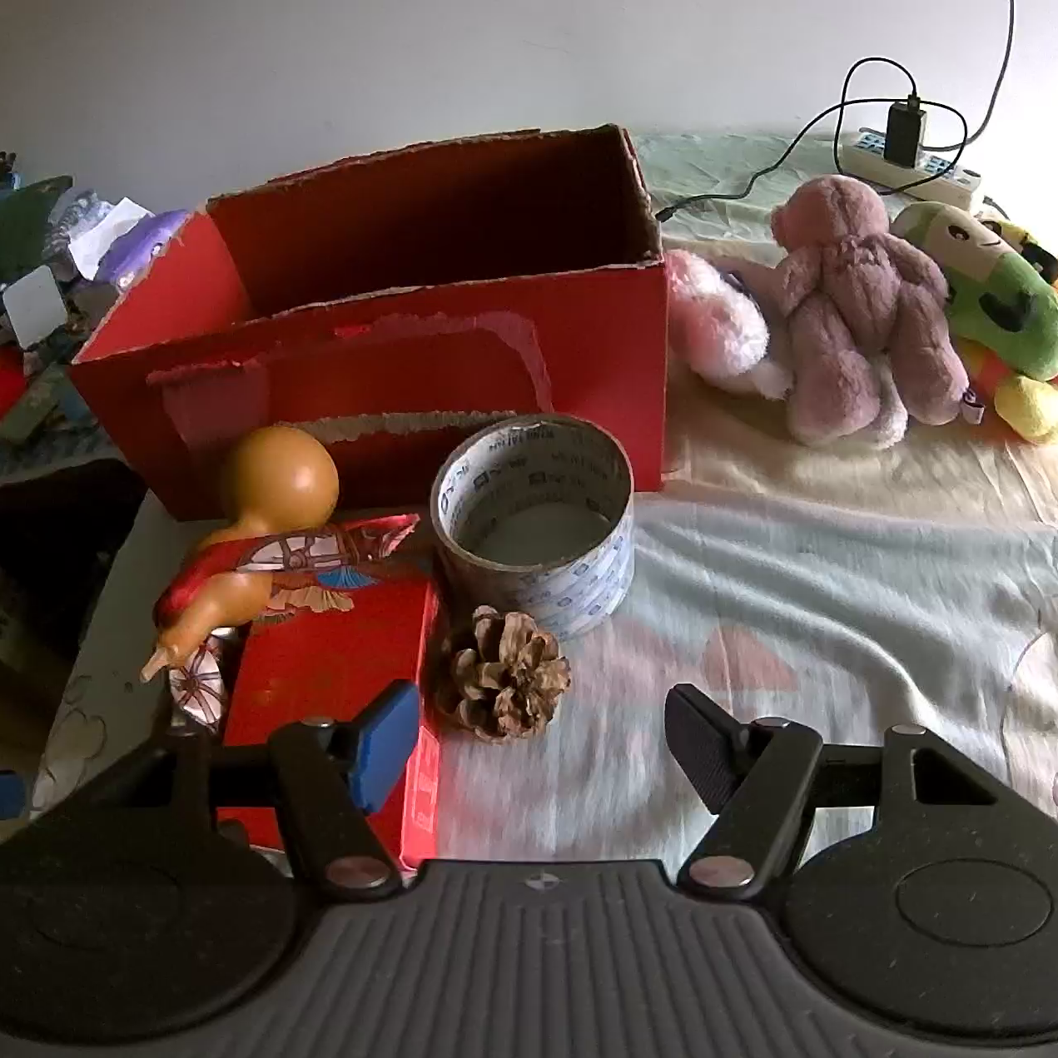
(1) Width across the brown pine cone, please.
Solution: That'd be about 0.047 m.
(2) I want to know how far the brown pine cone is from the camera.
Solution: 0.218 m from the camera.
(3) I want to know how far the red carton located at (408, 298) is from the camera.
Solution: The red carton located at (408, 298) sits about 0.220 m away.
